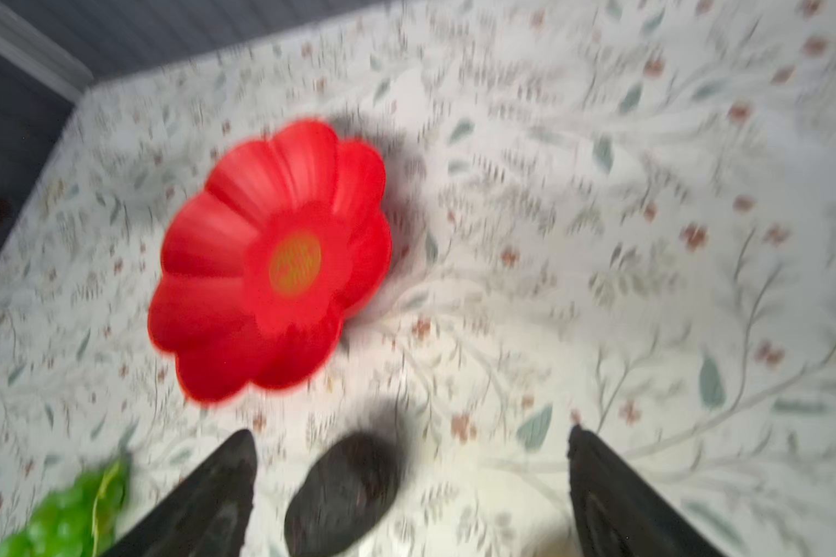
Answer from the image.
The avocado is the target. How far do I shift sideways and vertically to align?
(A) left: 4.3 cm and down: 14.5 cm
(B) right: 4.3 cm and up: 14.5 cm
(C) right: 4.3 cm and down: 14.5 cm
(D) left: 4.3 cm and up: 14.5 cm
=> (A)
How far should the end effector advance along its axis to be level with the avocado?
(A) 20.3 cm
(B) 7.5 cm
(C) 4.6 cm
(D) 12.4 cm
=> (B)
